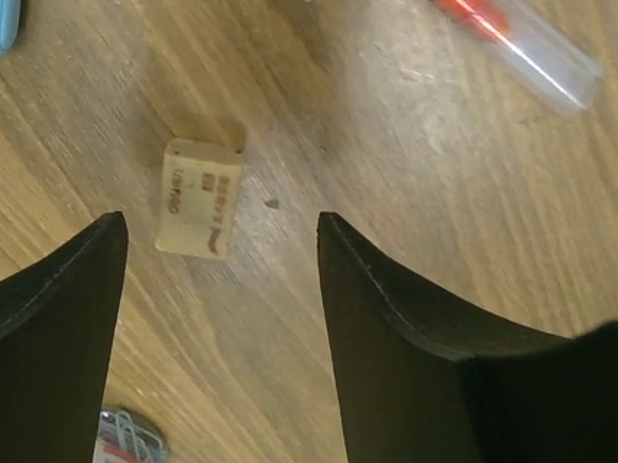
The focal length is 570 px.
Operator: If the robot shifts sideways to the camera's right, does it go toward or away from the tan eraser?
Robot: Away from
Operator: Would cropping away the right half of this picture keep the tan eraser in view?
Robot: Yes
